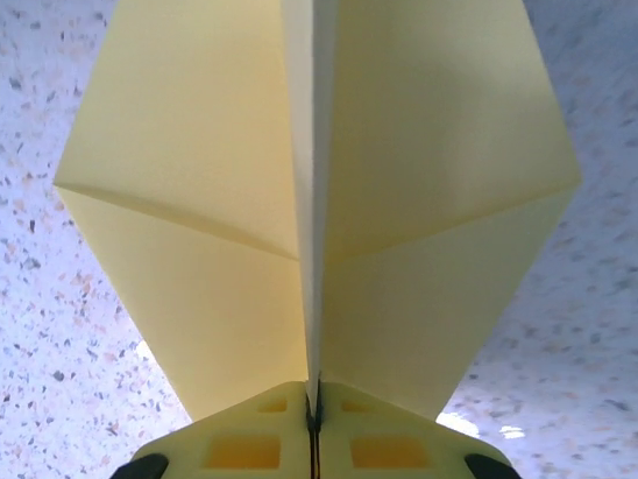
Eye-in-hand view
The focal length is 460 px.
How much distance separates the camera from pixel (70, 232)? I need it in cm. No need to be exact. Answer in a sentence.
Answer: I'd estimate 13 centimeters.
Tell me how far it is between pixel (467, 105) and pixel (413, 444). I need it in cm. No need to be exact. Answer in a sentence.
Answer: They're about 6 centimeters apart.
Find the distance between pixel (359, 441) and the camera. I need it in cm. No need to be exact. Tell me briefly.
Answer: Roughly 7 centimeters from the viewpoint.
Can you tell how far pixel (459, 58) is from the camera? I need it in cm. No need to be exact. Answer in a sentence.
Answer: It's 8 centimeters away.
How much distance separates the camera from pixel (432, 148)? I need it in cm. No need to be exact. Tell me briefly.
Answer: Somewhere near 8 centimeters.
